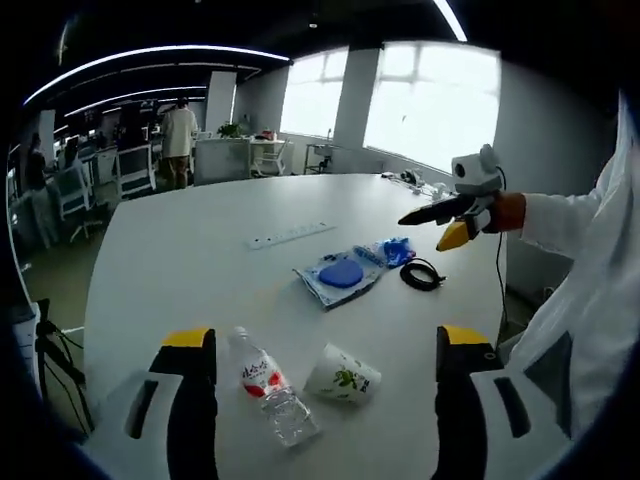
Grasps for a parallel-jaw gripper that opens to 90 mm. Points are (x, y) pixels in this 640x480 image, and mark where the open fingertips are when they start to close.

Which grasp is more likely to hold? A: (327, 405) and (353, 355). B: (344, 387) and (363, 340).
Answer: A

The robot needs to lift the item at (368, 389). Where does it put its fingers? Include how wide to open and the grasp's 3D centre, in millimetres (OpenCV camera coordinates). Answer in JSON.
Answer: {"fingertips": [[314, 363], [374, 394]], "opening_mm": 90, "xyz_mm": [22, 178, 222]}

